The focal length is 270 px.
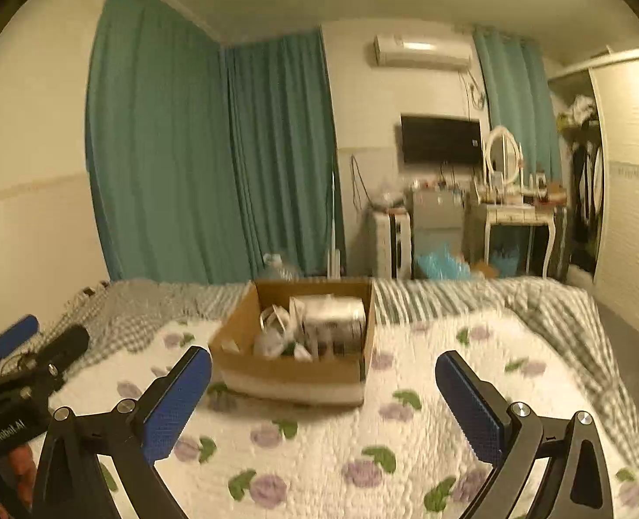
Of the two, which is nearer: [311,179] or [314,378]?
[314,378]

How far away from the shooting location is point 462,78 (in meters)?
1.770

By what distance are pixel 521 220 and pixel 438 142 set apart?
0.931m

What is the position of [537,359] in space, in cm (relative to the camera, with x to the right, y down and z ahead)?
(32.8, 14.6, 28.4)

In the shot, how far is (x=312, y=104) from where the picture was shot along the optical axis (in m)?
2.073

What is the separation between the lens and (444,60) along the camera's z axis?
1.642 metres

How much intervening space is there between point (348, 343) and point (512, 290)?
1.458ft

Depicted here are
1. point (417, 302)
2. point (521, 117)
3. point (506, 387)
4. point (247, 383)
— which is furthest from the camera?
point (521, 117)

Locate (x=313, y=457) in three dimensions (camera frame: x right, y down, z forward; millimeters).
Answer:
(-9, 238, 260)

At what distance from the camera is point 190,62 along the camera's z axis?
4.668 feet

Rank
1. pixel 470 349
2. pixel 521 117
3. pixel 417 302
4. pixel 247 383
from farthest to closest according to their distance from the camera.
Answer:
1. pixel 521 117
2. pixel 417 302
3. pixel 470 349
4. pixel 247 383

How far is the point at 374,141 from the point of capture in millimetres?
2074

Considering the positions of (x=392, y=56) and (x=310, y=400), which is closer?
(x=310, y=400)

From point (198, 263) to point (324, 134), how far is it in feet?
4.801

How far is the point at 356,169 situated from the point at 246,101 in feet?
3.946

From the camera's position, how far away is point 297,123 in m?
2.140

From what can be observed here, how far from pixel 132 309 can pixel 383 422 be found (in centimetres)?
62.1

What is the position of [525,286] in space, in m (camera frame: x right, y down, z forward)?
(0.496, 0.059, 0.508)

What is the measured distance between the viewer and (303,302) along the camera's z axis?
40.2 cm

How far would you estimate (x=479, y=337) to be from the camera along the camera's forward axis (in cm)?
41.0

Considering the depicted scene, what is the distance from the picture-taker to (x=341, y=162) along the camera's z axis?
2.181 m

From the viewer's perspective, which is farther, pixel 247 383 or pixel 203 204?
pixel 203 204

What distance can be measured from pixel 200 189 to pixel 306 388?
1.760m
